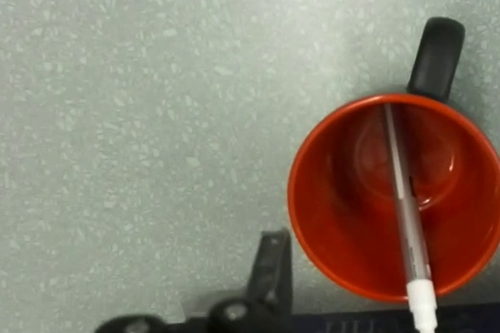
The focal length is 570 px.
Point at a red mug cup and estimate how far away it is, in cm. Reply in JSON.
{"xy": [342, 193], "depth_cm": 28.6}
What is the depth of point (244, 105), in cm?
31.5
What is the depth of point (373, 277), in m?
0.249
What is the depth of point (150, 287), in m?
0.363
